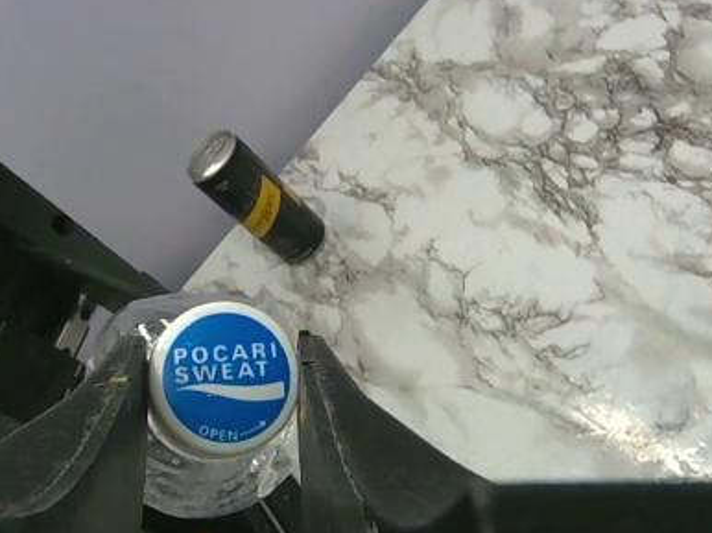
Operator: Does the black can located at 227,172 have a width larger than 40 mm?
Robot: yes
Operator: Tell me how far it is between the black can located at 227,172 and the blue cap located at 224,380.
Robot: 50.7 cm
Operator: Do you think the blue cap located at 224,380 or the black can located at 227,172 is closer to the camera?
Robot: the blue cap
